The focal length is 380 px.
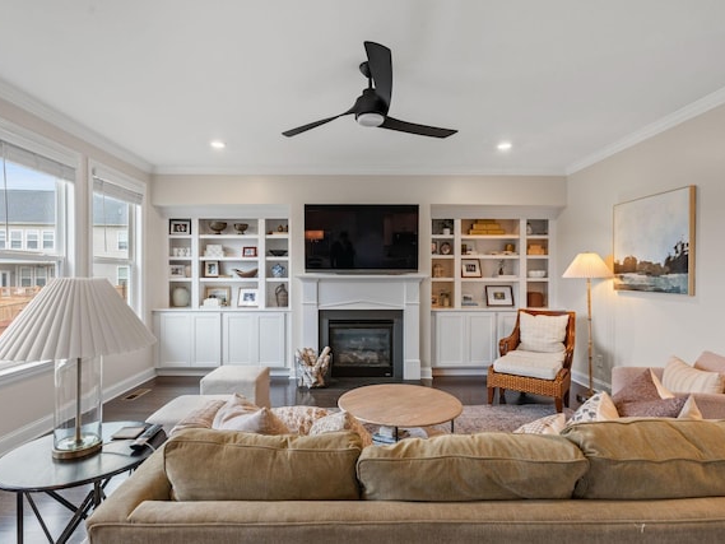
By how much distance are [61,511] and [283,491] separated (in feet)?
6.13

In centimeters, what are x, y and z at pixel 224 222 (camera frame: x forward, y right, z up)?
(510, -182, 66)

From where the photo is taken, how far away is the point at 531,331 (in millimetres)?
4010

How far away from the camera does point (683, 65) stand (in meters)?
2.31

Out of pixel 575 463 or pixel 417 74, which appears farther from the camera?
pixel 417 74

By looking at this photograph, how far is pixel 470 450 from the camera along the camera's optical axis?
3.49 feet

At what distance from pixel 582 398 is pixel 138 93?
180 inches

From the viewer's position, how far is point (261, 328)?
4.72 meters

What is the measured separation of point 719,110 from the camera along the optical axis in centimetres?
268

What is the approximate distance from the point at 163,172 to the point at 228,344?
222 cm

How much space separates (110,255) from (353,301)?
2.67 metres

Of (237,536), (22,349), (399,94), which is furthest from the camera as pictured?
(399,94)

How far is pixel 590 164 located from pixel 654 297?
1660mm

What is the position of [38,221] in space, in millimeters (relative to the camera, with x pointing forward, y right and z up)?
(3156, -2635, 416)

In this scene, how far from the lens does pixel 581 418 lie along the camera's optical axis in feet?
5.13

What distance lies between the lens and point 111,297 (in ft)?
4.66

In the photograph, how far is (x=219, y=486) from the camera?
105 cm

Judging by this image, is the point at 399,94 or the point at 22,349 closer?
the point at 22,349

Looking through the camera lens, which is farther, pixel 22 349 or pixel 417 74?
pixel 417 74

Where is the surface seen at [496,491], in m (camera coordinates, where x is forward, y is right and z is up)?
(1.02, 0.36, -0.59)

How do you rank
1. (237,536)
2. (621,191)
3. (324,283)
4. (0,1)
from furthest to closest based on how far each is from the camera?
(324,283) → (621,191) → (0,1) → (237,536)

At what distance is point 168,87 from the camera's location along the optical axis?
2637 millimetres

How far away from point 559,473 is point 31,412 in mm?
3683
